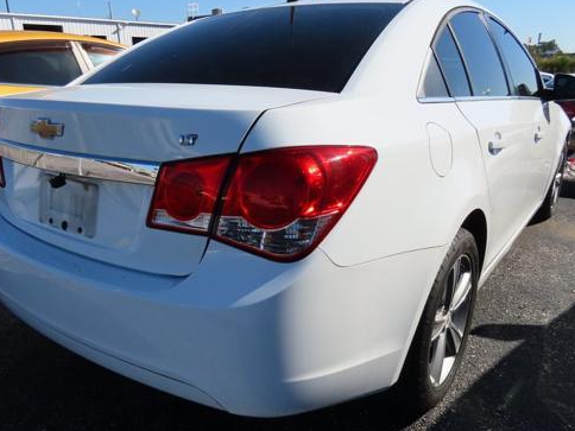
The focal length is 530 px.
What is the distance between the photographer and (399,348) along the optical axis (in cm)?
160

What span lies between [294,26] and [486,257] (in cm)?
130

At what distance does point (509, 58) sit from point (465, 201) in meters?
1.64

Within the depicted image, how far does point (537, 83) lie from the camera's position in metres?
3.64

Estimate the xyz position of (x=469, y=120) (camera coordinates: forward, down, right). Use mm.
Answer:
(2038, -361, 695)

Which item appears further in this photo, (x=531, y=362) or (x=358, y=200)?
(x=531, y=362)

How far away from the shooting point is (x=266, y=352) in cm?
131

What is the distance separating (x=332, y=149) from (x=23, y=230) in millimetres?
1165

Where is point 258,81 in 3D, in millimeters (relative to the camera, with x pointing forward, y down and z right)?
(1789, -452, -99)

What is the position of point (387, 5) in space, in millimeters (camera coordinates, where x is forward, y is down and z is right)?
(2197, -860, 410)

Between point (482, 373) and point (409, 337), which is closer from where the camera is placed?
point (409, 337)

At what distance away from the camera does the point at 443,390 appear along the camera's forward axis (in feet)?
6.69

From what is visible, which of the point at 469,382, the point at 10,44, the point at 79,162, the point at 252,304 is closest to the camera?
the point at 252,304

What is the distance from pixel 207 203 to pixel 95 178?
0.40m

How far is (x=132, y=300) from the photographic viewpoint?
4.61ft

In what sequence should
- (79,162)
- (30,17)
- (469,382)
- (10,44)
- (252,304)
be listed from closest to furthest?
(252,304)
(79,162)
(469,382)
(10,44)
(30,17)

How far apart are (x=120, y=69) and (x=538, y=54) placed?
72359 mm

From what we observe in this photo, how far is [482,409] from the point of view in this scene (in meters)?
2.08

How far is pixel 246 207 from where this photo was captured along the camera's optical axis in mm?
1316

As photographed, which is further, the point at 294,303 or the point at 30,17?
the point at 30,17

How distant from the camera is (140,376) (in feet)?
4.97

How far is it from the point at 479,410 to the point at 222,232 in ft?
4.54

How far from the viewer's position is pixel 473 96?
229 centimetres
